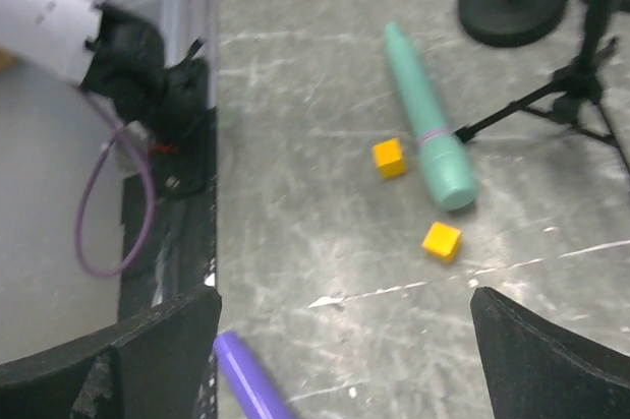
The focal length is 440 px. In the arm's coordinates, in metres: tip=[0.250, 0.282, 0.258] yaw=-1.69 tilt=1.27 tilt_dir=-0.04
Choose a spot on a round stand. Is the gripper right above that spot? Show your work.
Round stand: at (502, 22)
Where the gripper would land: (434, 372)
Error right in the image ≈ 0.096 m
Error up in the image ≈ 0.345 m
Image right, in the arm's axes = (cos(yaw), sin(yaw)) = (cos(-1.69), sin(-1.69)) = (-0.119, -0.993)
Image up, in the arm's axes = (-sin(yaw), cos(yaw)) = (0.993, -0.119)
Move = error right × image right + error up × image up = 0.096 × (-0.119, -0.993) + 0.345 × (0.993, -0.119) = (0.331, -0.136) m
Goal = tip + move = (0.250, 0.282) + (0.331, -0.136) = (0.581, 0.146) m
Distance to move = √(0.331² + (-0.136)²) = 0.358 m
Lined up (within 0.02 m)? 0.358 ≥ 0.02, so no
